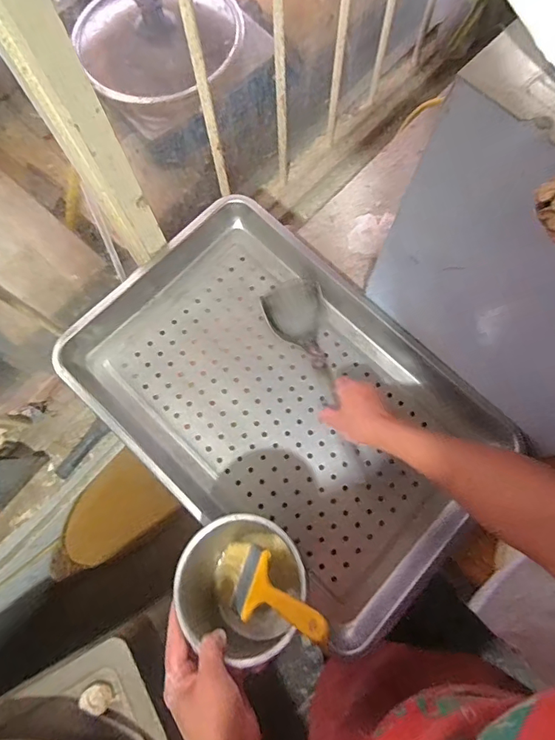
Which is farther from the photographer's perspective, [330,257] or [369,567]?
[330,257]

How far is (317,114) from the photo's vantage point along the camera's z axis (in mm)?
947

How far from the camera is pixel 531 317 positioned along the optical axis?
0.494 meters

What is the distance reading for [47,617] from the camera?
1.254 meters

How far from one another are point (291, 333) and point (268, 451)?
182 mm

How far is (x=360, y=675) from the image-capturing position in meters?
0.728

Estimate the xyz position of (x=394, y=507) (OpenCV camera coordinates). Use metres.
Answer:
(0.168, 0.196, 0.664)

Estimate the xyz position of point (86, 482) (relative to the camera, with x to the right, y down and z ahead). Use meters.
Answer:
(-0.371, 0.219, 0.899)

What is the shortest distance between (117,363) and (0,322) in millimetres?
347

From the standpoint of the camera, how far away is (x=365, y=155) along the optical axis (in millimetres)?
1036

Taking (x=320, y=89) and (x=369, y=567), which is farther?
(x=320, y=89)

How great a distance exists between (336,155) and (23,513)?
0.963 meters

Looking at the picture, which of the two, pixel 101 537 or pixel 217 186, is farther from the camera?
pixel 101 537

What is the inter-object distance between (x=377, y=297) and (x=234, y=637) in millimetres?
477

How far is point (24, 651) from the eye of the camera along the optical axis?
48.17 inches

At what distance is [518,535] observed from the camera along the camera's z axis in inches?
16.55

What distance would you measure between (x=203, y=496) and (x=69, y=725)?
0.409 meters

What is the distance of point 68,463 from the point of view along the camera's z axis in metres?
0.857

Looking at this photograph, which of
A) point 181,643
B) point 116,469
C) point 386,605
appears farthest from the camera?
point 116,469

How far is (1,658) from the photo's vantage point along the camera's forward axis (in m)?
1.177

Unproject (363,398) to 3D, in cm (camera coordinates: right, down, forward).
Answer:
(11.2, 3.7, 60.4)

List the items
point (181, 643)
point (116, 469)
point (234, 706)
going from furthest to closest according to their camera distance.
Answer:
point (116, 469) → point (181, 643) → point (234, 706)

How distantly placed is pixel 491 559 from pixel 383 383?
0.931 feet
